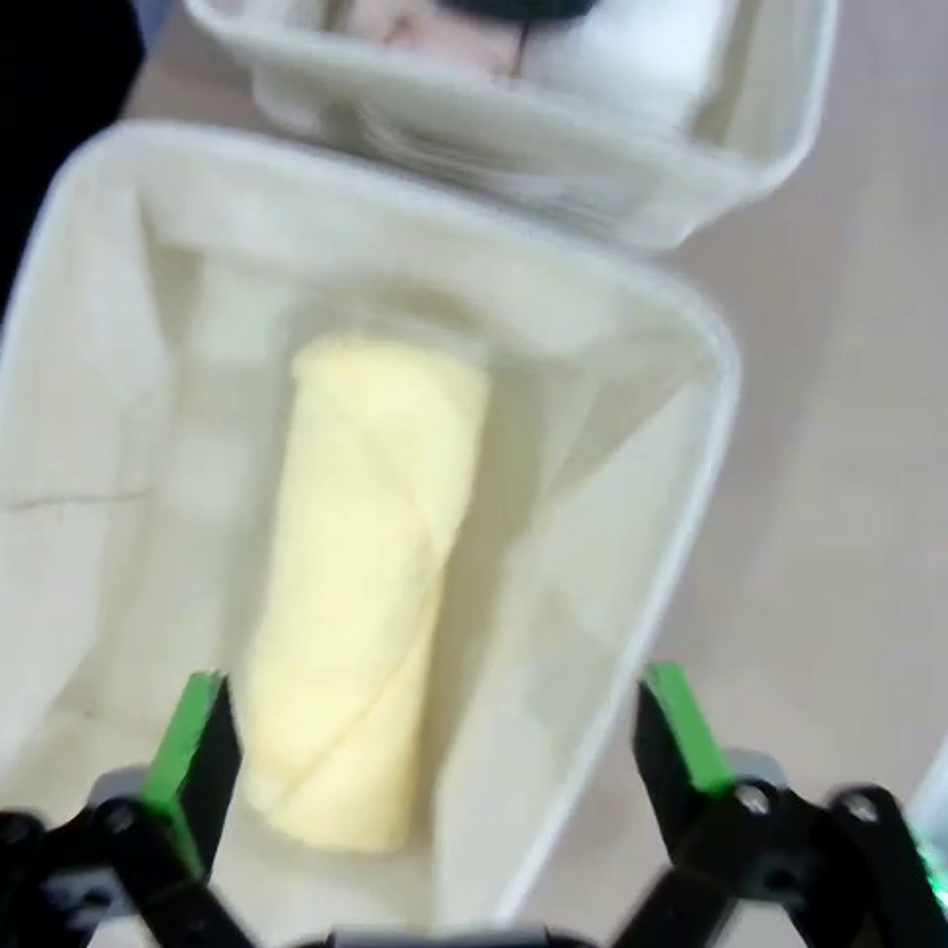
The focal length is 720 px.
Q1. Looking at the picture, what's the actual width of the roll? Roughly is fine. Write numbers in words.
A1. three inches

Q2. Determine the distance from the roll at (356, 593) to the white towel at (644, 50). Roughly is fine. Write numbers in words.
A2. nine inches

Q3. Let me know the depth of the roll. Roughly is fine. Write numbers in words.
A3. eleven inches

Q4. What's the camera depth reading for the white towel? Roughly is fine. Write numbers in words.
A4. nine inches

